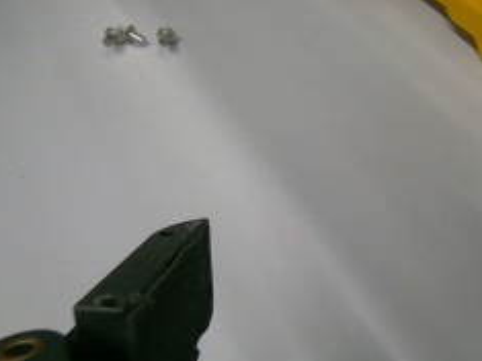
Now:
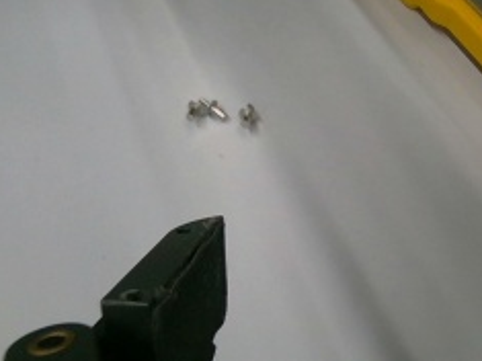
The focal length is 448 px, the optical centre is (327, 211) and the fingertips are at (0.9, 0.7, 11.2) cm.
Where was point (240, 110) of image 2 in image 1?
[158, 30]
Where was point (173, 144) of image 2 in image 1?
[92, 71]
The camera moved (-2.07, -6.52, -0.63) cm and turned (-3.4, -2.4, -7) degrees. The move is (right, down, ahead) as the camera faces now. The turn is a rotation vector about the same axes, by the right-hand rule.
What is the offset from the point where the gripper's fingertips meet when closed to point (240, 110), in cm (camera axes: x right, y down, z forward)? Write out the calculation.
Same point in image 1: (158, 30)
Lens distortion: small
Corrected for the turn = (158, 30) rotated by (3.4, 2.4, 7) degrees = (200, -17)
Shift in y = -17 - 110 = -127 px
Pixels from centre = -17 - 211 = -228 px
Depth = (focal length × move down - pixels from centre × move ahead) / shift = (448 × (-6.52) - (-228) × (-0.63)) / (-127) = (-2920.96 - 143.64) / (-127) = -3064.6 / (-127) = 24.1 cm
Right of the camera = (x - centre x) × depth / focal length = (240 - 327) × 24.1 / 448 = -4.7 cm
Down from the camera = (y - centre y) × depth / focal length = (110 - 211) × 24.1 / 448 = -5.4 cm
From the fingertips = (right, down, depth) - fingertips = (-4.7, -5.4, 24.1) - (0.9, 0.7, 11.2) = (-5.6, -6.1, 12.9) cm
Between the fingers? no
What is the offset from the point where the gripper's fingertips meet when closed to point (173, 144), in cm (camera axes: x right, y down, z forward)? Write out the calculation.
Same point in image 1: (92, 71)
Lens distortion: small
Corrected for the turn = (92, 71) rotated by (3.4, 2.4, 7) degrees = (131, 18)
Shift in y = 18 - 144 = -126 px
Pixels from centre = 18 - 211 = -193 px
Depth = (focal length × move down - pixels from centre × move ahead) / shift = (448 × (-6.52) - (-193) × (-0.63)) / (-126) = (-2920.96 - 121.59) / (-126) = -3042.55 / (-126) = 24.1 cm
Right of the camera = (x - centre x) × depth / focal length = (173 - 327) × 24.1 / 448 = -8.3 cm
Down from the camera = (y - centre y) × depth / focal length = (144 - 211) × 24.1 / 448 = -3.6 cm
From the fingertips = (right, down, depth) - fingertips = (-8.3, -3.6, 24.1) - (0.9, 0.7, 11.2) = (-9.2, -4.3, 12.9) cm
Between the fingers? no
